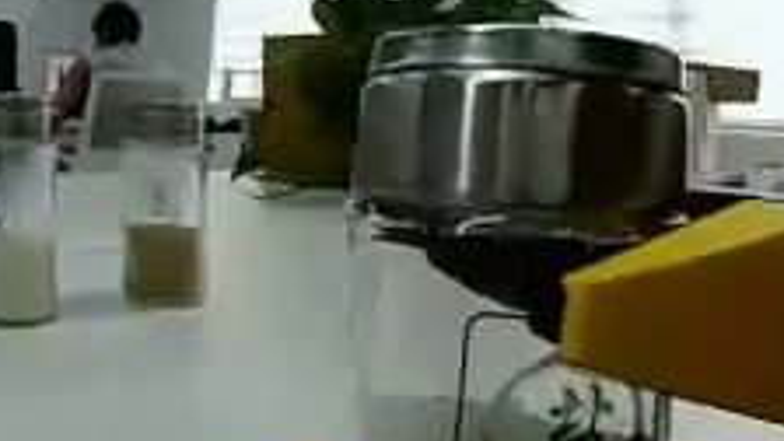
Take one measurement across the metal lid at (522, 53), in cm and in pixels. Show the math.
True span ~ 4.1 cm
Opposite edges: (376, 46), (680, 61)
Span in the image = sqrt((680 - 376)**2 + (61 - 46)**2) = 304 px
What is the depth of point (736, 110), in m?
2.392
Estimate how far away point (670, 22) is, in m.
2.537
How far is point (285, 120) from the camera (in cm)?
116.9
